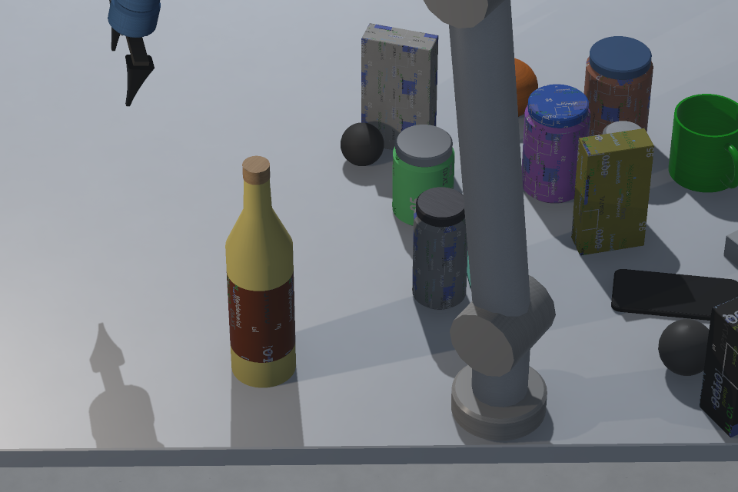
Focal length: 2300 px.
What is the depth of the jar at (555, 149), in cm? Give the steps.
Physical size ≈ 15.1 cm
Edge pixels: (552, 203), (559, 85)
Size in pixels = sqrt((559 - 552)^2 + (203 - 85)^2) = 118 px
Distance from the camera = focal length * physical size / size in pixels = 2300 * 15.1 / 118 = 294.3 cm
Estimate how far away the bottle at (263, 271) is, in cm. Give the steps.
Physical size ≈ 7.4 cm
Edge pixels: (227, 273), (293, 270)
Size in pixels = sqrt((293 - 227)^2 + (273 - 270)^2) = 66 px
Distance from the camera = focal length * physical size / size in pixels = 2300 * 7.4 / 66 = 257.9 cm
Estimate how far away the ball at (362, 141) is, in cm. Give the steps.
Physical size ≈ 5.5 cm
Edge pixels: (362, 122), (362, 165)
Size in pixels = 165 - 122 = 43 px
Distance from the camera = focal length * physical size / size in pixels = 2300 * 5.5 / 43 = 294.2 cm
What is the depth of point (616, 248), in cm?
286.5
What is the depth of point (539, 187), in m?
2.921
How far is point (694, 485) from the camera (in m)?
3.777
